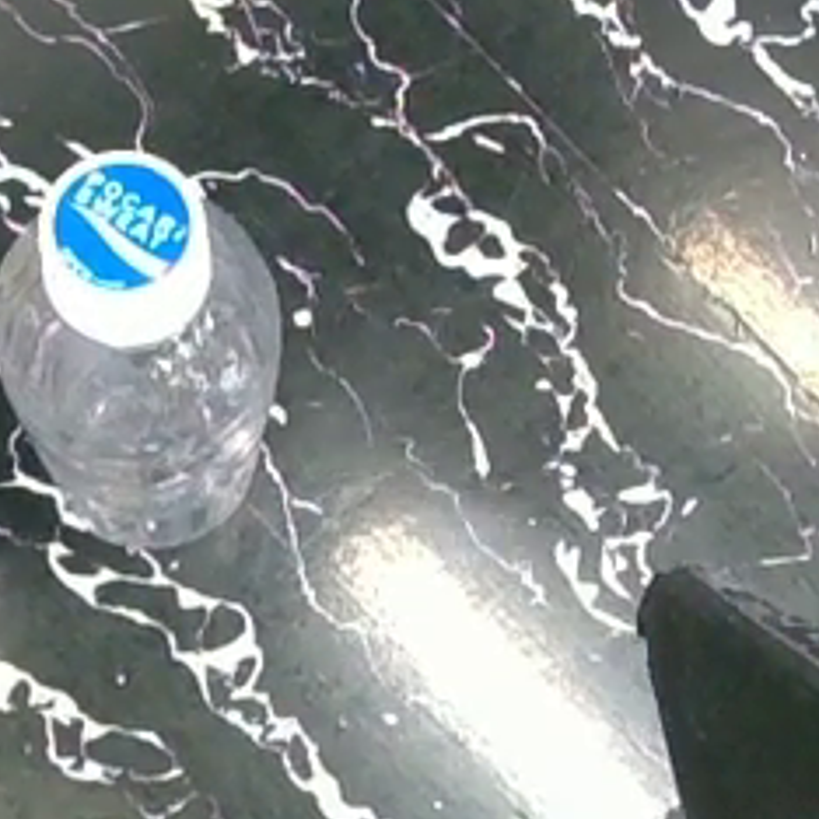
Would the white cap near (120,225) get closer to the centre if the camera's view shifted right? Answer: no
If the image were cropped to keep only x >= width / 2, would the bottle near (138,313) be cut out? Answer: yes
